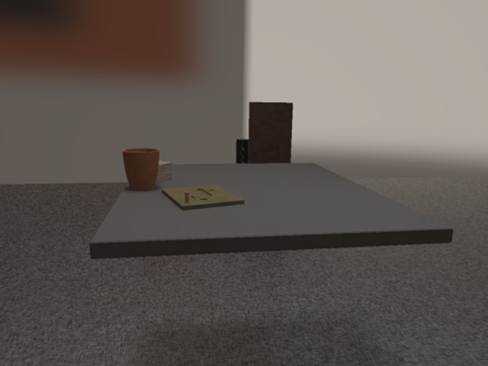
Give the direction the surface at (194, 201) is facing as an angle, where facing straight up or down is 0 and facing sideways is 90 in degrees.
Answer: 1
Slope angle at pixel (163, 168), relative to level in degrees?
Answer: 89
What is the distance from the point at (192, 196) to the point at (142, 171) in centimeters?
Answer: 15.4
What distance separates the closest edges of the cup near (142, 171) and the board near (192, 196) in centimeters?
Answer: 3.7
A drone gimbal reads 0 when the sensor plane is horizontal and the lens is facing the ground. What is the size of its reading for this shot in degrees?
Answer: 78
